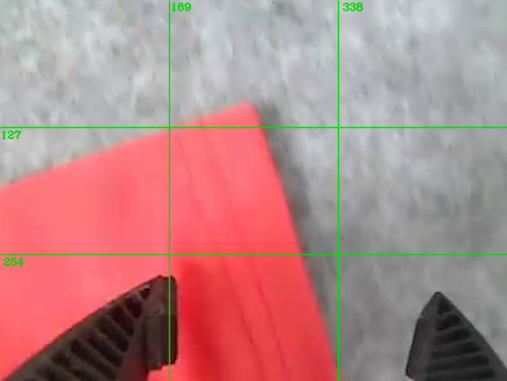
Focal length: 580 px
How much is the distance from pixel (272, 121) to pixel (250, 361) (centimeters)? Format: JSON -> {"answer_cm": 5.5}
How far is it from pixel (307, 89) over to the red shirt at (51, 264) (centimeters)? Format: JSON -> {"answer_cm": 6.9}
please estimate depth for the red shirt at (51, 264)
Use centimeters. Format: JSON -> {"answer_cm": 12.9}
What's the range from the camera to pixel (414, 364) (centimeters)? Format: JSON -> {"answer_cm": 10.6}
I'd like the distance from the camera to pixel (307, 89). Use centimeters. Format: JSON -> {"answer_cm": 12.9}
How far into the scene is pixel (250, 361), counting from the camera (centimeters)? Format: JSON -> {"answer_cm": 13.2}
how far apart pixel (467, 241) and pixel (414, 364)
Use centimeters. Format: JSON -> {"answer_cm": 4.0}
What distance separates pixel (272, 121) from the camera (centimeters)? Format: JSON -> {"answer_cm": 13.0}
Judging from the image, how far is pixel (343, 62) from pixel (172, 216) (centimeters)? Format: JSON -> {"answer_cm": 5.1}
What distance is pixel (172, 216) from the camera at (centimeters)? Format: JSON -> {"answer_cm": 13.0}
